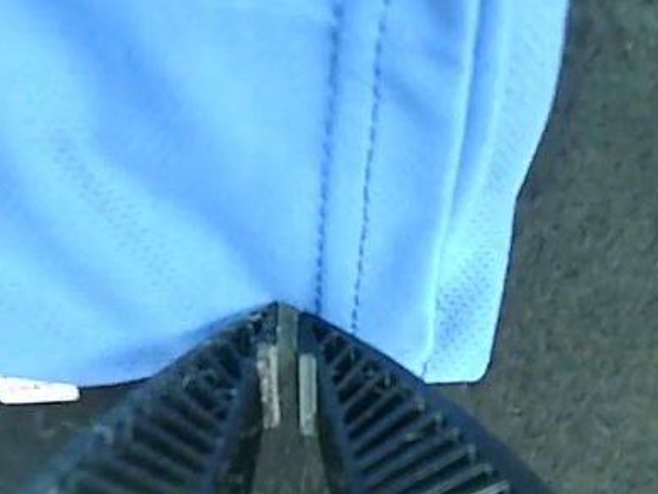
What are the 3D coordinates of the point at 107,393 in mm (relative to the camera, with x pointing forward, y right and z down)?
(145, -41, 27)

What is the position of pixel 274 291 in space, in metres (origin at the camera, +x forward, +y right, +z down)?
(0.132, -0.009, 0.008)

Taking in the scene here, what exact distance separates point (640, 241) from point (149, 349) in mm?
87

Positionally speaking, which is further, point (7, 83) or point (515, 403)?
point (515, 403)

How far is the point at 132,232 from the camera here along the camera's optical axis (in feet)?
0.420

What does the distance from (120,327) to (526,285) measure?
0.235 ft

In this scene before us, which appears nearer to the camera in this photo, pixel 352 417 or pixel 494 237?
pixel 352 417

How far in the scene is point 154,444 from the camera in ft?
0.322

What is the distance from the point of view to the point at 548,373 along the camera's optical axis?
14.5 centimetres

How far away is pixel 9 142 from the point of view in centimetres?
12.2

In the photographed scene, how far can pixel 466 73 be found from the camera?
0.368 feet

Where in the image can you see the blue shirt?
(129, 61)

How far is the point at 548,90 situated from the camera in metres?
0.118

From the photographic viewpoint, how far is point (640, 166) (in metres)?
0.126

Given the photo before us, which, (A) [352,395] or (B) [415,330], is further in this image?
(B) [415,330]

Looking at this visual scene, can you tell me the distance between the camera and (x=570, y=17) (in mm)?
115

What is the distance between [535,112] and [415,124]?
1.9 cm
